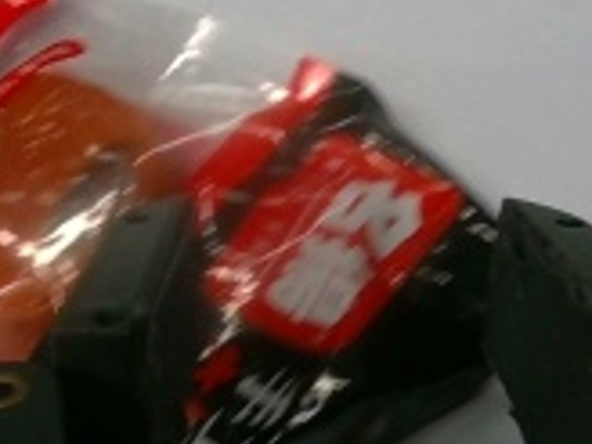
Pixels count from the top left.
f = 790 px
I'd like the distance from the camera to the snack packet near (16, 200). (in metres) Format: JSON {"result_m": 0.164}
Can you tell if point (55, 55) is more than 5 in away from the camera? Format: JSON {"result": true}
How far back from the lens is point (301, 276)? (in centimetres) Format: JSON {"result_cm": 14.8}
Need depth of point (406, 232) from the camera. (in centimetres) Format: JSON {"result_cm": 14.5}
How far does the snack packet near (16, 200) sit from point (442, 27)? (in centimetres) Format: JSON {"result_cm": 10.9}
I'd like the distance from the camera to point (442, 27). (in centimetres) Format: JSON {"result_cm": 19.5}
